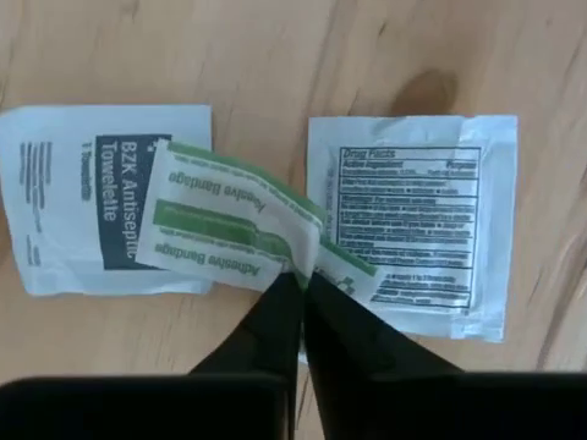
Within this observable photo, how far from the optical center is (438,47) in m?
0.081

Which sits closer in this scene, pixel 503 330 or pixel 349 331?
pixel 349 331

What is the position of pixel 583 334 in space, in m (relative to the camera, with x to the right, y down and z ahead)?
(0.065, 0.026, 0.093)

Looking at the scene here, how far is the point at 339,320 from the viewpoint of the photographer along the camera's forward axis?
0.076 m

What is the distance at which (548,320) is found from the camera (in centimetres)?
9.2

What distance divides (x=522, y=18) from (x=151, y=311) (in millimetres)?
99

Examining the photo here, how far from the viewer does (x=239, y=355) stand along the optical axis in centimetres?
6.2

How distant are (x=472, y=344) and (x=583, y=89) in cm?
5.9

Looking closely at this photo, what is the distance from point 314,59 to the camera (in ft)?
0.266

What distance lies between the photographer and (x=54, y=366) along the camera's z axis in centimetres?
9.0

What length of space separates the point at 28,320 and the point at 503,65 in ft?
0.386

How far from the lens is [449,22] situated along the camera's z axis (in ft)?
0.262

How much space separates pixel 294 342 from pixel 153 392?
39mm

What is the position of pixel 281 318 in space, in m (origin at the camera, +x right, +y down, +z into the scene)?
(-0.002, 0.019, 0.077)

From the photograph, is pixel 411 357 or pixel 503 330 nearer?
pixel 411 357

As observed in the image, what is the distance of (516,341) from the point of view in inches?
3.73

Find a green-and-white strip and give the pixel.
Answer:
[224,226]

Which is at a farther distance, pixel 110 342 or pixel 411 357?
pixel 110 342
